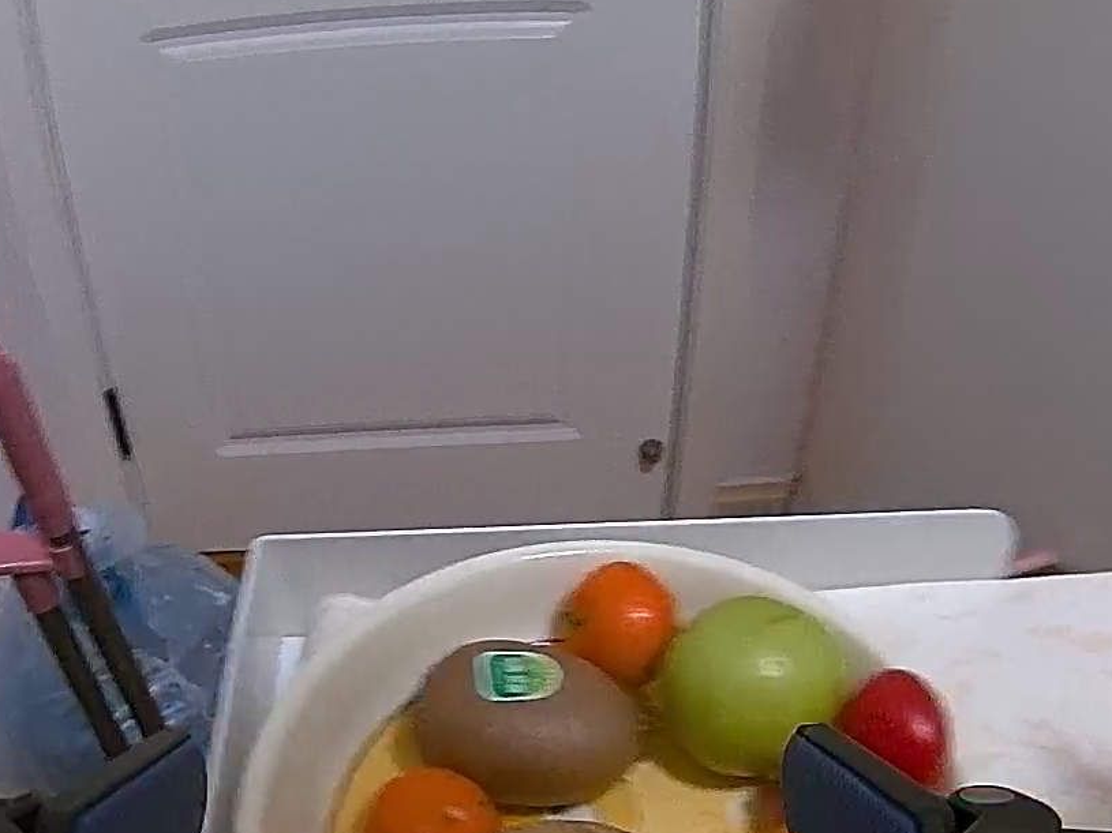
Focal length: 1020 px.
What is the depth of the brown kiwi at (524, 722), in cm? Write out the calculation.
Actual size ≈ 5.8 cm
Edges: (434, 670), (618, 776)
Apparent size = √((618 - 434)² + (776 - 670)²) = 212 px
Distance from the camera = focal length × actual size / apparent size = 1020 × 5.8 / 212 = 27.9 cm
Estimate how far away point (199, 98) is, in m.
1.05
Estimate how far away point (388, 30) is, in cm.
101.5
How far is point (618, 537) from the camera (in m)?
0.33
